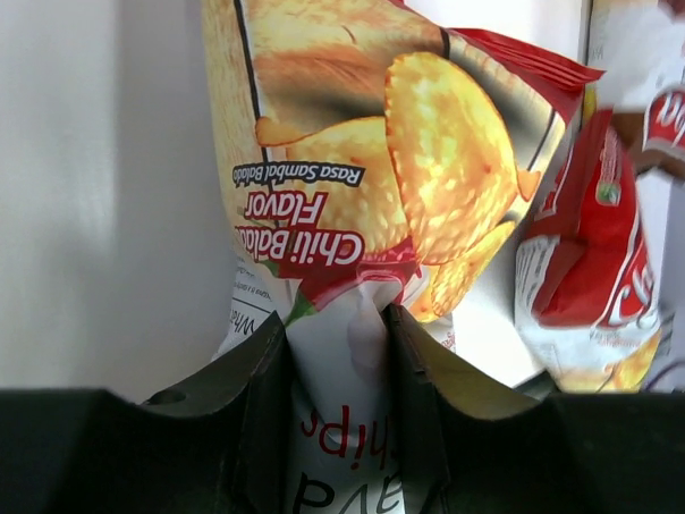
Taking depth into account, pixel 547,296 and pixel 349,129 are 209 millimetres apart.
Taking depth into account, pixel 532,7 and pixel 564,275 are 208 millimetres apart.
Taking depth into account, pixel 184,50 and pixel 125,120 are 38 millimetres apart.
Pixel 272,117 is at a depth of 118 millimetres.
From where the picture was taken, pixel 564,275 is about 280 millimetres away.
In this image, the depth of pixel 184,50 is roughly 181 millimetres.
